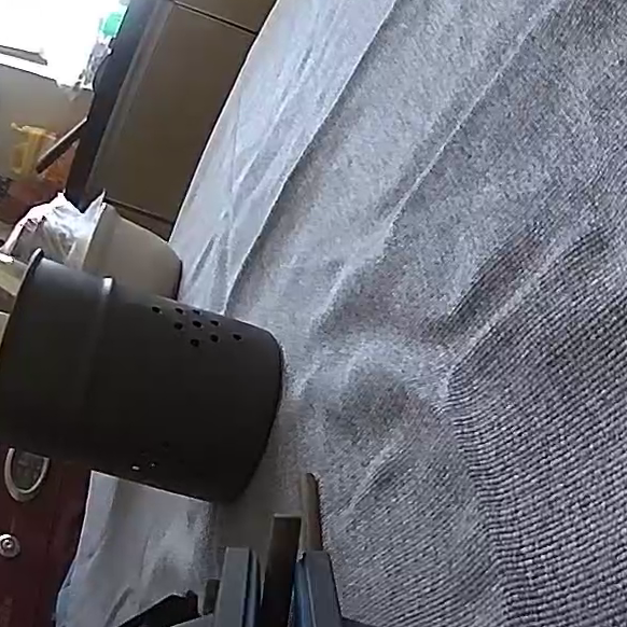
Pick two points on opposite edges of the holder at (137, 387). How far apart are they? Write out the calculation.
Physical size ~ 6.8 cm
Edge pixels: (109, 475), (159, 297)
Size in pixels = sqrt((159 - 109)**2 + (475 - 297)**2) = 185 px
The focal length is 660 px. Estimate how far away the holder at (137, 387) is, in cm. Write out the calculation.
Depth = focal length * physical size / size in pixels = 660 * 6.8 / 185 = 24.3 cm
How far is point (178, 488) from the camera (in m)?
0.246
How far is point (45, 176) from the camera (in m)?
1.684
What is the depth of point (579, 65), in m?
0.116
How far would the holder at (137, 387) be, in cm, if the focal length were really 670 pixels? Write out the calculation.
Depth = focal length * physical size / size in pixels = 670 * 6.8 / 185 = 24.6 cm
